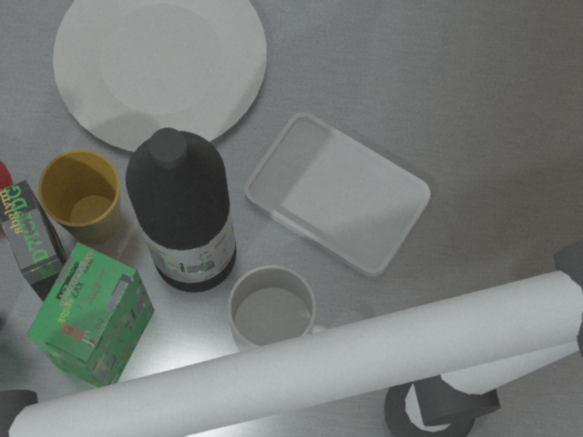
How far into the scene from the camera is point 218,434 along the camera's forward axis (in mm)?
1260

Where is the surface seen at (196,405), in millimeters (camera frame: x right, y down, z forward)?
(-70, 138, 926)

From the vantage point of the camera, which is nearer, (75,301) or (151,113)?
(75,301)

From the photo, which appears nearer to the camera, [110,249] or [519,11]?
[110,249]

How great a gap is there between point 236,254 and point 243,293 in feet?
0.188

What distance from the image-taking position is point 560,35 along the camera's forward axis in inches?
54.97

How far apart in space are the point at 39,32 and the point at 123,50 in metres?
0.098

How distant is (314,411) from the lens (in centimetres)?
126.7

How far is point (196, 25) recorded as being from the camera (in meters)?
1.395

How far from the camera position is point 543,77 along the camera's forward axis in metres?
1.381

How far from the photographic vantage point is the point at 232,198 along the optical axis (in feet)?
4.386

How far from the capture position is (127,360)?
1.273 meters

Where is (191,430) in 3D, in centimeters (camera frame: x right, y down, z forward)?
(-7.5, 15.8, 93.8)

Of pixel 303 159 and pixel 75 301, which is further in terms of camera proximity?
pixel 303 159

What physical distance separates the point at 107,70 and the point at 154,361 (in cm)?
33.0

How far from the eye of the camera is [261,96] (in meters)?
1.373

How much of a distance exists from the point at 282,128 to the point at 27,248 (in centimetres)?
33.8
